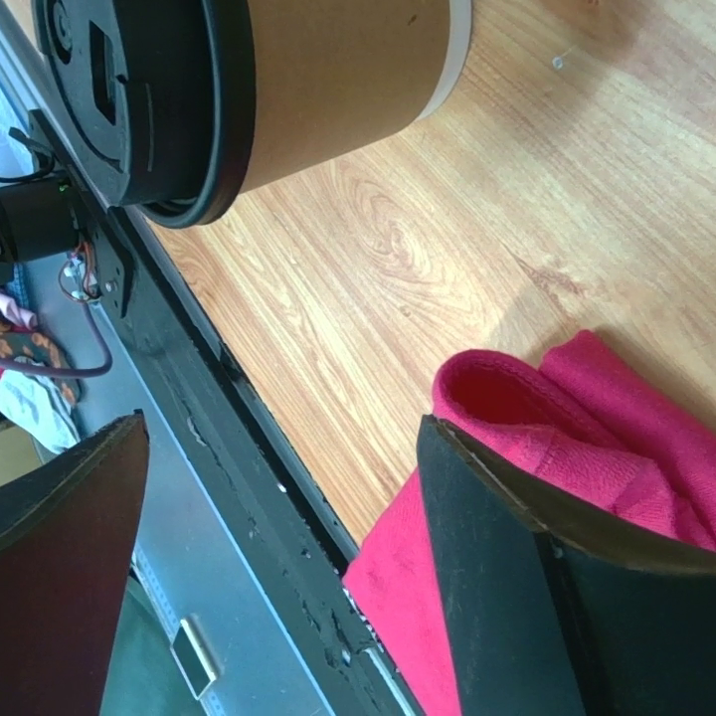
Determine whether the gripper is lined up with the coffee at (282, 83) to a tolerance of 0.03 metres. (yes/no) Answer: No.
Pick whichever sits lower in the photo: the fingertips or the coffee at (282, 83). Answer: The fingertips.
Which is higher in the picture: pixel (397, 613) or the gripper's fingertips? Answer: The gripper's fingertips.
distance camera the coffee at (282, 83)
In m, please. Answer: About 0.14 metres.
